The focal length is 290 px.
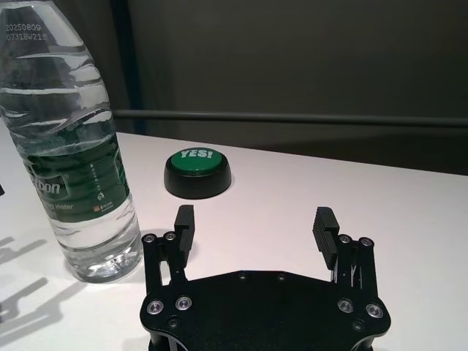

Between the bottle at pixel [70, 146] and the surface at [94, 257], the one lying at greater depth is the surface at [94, 257].
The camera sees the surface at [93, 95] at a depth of 18 cm.
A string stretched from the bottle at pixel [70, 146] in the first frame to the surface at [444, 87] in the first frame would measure 97 cm.
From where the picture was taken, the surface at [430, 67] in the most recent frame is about 79 cm away.
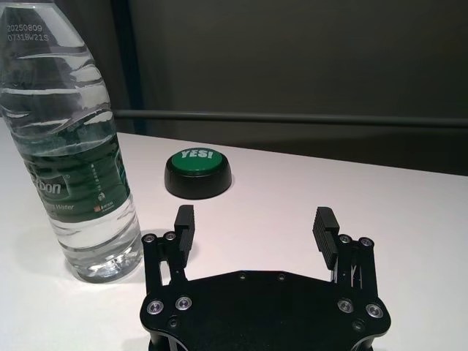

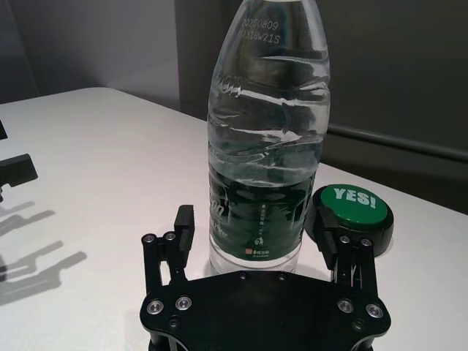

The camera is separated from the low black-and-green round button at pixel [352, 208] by 27 cm.
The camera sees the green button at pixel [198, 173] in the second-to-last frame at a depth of 34 cm.
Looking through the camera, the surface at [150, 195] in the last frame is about 34 cm away.
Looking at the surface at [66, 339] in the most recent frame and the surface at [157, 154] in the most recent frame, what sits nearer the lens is the surface at [66, 339] in the most recent frame.
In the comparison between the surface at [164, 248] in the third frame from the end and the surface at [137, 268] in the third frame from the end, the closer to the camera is the surface at [164, 248] in the third frame from the end.
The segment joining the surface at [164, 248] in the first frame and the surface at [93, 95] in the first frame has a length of 11 cm.
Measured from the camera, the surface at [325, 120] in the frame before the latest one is 75 cm away.
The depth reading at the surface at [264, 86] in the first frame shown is 87 cm.
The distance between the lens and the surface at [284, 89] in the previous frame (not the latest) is 87 cm.
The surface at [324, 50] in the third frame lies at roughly 13 cm from the camera.
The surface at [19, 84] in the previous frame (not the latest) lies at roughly 16 cm from the camera.
